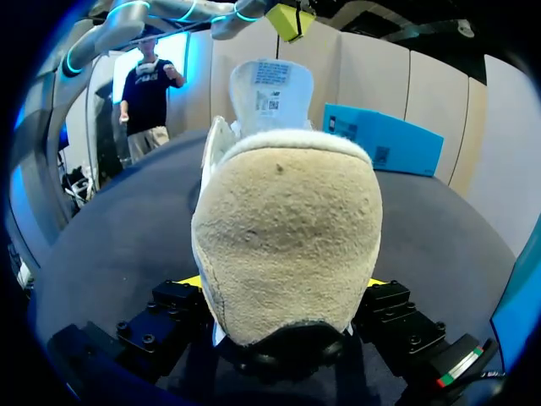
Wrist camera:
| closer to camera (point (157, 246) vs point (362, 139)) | point (157, 246) |
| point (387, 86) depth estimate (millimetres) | 1331 |
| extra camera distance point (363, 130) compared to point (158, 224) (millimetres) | 194 |
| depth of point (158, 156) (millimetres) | 414 |
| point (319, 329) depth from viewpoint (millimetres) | 51 |
